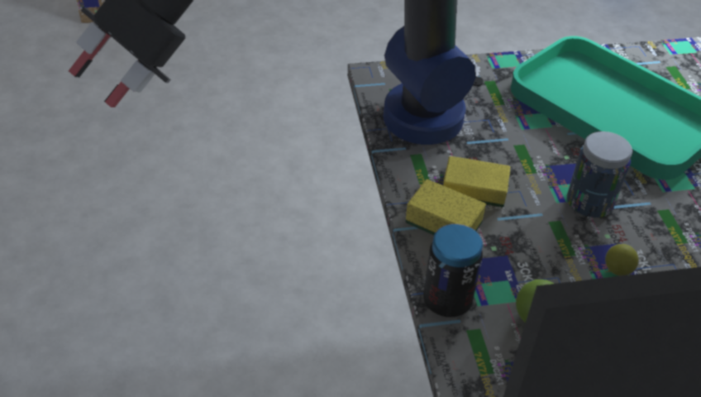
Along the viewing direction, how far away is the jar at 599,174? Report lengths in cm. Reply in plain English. Looks like 111.3 cm.
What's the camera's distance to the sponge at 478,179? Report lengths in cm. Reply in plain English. The camera is 118.0 cm from the sponge at 478,179.
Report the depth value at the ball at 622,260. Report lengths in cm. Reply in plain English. About 107.3 cm.
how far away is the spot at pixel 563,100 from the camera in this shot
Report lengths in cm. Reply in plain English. About 136.4 cm.
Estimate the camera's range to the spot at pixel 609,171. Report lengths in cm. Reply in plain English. 110.9 cm, roughly.
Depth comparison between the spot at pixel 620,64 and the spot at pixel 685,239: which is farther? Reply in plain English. The spot at pixel 620,64 is more distant.
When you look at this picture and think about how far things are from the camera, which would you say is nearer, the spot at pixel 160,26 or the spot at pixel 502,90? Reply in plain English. The spot at pixel 160,26 is closest.
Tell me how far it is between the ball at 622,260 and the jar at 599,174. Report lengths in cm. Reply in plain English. My estimate is 12.2 cm.
